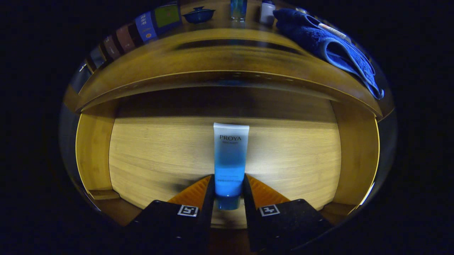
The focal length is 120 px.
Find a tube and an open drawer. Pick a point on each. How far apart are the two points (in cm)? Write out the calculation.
Tube: pixel (230, 159), depth ≈ 12.7 cm
Open drawer: pixel (159, 152), depth ≈ 15.6 cm
Difference across the image ≈ 10.9 cm
Depth difference = 15.6 − 12.7 = 2.9 cm
Straight-line distance = √(difference across the image² + depth difference²) = √(10.9² + 2.9²) = 11.3 cm
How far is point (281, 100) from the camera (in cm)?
17.2
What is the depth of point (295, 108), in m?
0.170
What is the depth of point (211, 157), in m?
0.154
